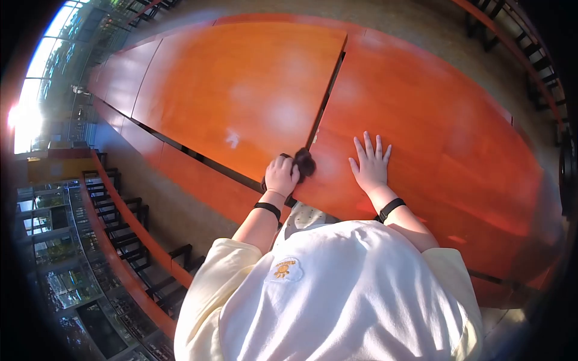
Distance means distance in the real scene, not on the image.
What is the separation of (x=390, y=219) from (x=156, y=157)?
69.85 inches

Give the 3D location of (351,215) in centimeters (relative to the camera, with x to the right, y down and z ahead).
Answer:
(18.0, 12.4, 52.9)

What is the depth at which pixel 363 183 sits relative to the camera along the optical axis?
18.54 inches

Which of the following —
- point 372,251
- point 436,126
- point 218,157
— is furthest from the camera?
point 218,157

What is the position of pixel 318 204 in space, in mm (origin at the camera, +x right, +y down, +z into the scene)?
(82, 89, 551)

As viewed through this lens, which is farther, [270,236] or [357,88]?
[357,88]

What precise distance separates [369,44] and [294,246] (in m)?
0.710

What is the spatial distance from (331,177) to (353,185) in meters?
0.068

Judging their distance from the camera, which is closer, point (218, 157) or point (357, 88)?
point (357, 88)

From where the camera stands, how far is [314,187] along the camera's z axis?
54.9 centimetres

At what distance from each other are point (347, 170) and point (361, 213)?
5.47 inches

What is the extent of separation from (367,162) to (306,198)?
0.688 ft

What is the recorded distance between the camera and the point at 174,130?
70.3 cm

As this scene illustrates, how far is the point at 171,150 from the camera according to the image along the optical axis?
121.0 centimetres

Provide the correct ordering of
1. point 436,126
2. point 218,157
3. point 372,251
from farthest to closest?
point 218,157, point 436,126, point 372,251

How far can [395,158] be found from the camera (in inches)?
18.25

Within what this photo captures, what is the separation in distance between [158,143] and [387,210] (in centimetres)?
166.8

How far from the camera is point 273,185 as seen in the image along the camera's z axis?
1.695ft

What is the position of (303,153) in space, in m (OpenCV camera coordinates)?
(0.033, -0.061, 0.526)

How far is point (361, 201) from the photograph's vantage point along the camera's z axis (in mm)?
516

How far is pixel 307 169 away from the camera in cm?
52.1

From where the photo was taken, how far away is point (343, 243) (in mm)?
254

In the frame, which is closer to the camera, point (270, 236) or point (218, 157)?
point (270, 236)
